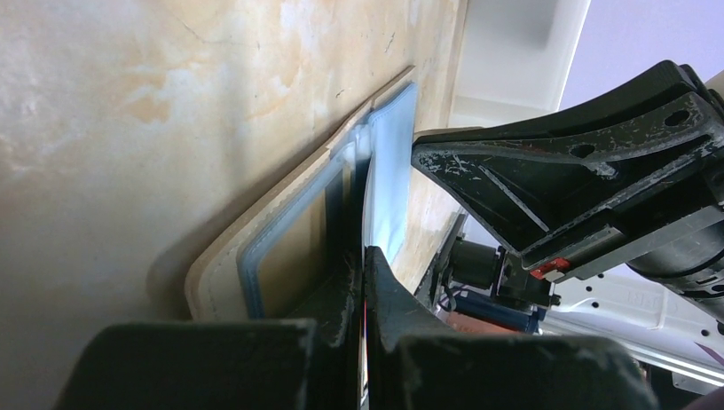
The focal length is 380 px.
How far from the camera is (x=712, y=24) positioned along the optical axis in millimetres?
590

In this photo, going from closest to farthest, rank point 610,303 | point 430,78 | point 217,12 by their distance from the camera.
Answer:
point 217,12, point 430,78, point 610,303

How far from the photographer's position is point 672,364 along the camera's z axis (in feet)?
2.332

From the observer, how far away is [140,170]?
0.064m

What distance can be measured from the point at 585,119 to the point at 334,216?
126 mm

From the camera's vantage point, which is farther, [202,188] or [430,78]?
[430,78]

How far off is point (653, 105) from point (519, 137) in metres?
0.054

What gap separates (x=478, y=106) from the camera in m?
0.304

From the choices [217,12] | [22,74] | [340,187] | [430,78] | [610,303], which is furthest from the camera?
[610,303]

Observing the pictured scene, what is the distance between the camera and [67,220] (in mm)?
55

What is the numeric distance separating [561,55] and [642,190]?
148 mm

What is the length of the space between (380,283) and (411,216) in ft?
0.595

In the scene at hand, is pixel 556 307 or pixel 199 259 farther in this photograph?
pixel 556 307

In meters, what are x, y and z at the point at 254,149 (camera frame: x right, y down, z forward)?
(-0.026, -0.013, 0.091)

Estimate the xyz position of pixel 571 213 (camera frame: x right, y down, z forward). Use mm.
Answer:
(101, 4, 182)

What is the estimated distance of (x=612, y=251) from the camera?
0.173 m

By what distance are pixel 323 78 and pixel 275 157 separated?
0.030 metres

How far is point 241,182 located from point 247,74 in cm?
2.4

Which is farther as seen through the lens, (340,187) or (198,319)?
(340,187)

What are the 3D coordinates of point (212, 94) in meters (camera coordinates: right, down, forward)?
(-0.029, -0.022, 0.075)

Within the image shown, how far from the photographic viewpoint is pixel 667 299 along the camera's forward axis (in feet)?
1.416

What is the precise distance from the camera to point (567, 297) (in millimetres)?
466

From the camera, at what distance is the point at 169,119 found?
67mm
